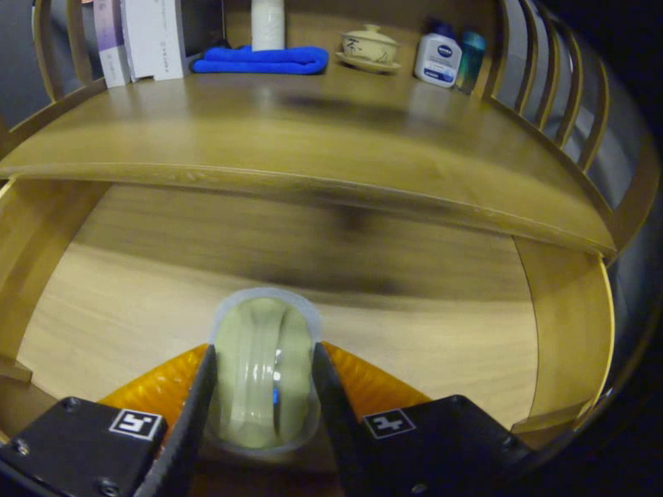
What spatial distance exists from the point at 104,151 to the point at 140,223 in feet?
0.42

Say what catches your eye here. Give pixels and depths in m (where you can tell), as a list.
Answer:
- folded blue towel (261,61): 0.203 m
- lidded ceramic cup (368,46)
- wooden countertop (311,144): 0.115 m
- pale green ribbed jar (261,377): 0.111 m
- white pump bottle (267,13)
- open wooden drawer (143,304): 0.161 m

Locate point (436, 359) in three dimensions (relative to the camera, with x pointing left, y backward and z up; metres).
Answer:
(-0.086, -0.182, -0.096)

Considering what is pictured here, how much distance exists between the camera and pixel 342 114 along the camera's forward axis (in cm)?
14.8

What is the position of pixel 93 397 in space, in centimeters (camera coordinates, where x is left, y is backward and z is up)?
(15.3, -10.3, -12.6)

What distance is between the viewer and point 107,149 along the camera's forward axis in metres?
0.10

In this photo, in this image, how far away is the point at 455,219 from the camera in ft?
0.36

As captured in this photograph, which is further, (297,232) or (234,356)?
(297,232)

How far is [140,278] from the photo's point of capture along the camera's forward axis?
0.17m

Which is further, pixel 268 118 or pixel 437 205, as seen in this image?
pixel 268 118

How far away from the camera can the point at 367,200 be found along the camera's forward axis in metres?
0.10

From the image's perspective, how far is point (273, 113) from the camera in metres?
0.14

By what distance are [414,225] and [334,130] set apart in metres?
0.17

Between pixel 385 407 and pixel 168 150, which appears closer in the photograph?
pixel 385 407

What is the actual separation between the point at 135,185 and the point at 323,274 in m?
0.23

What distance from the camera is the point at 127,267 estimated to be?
0.576ft

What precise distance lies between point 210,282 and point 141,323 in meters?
0.06

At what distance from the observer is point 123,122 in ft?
0.39
